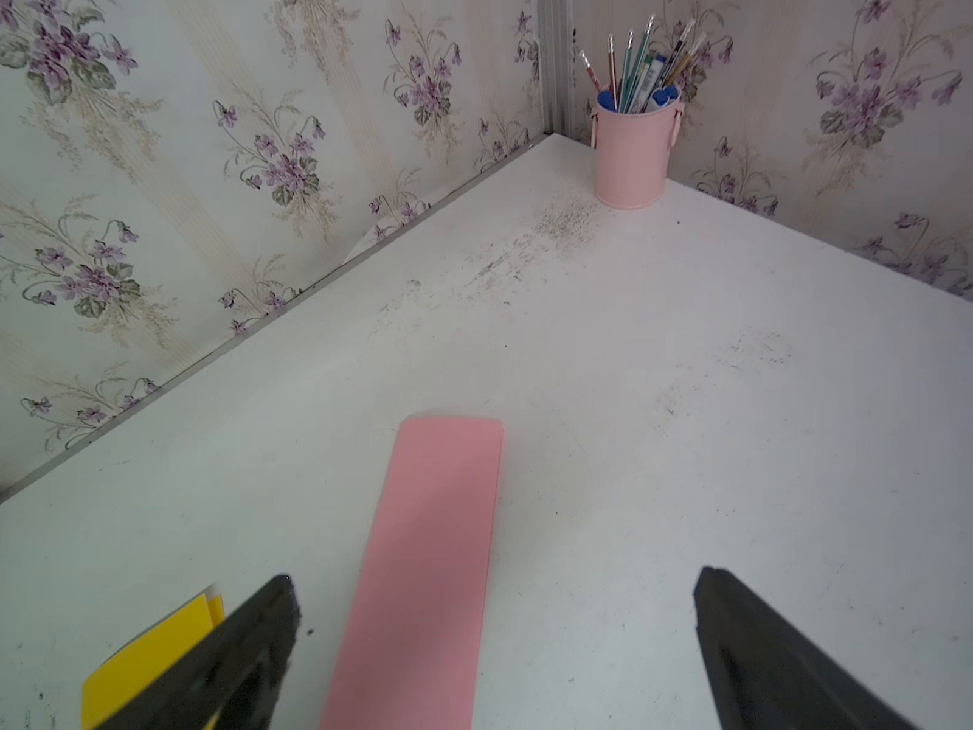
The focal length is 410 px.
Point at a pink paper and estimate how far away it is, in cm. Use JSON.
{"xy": [406, 667], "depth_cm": 29.9}
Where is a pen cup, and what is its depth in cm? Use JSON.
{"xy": [633, 140], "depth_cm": 47.9}
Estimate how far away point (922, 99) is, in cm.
38.4
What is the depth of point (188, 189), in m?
0.449
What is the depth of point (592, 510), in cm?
34.0
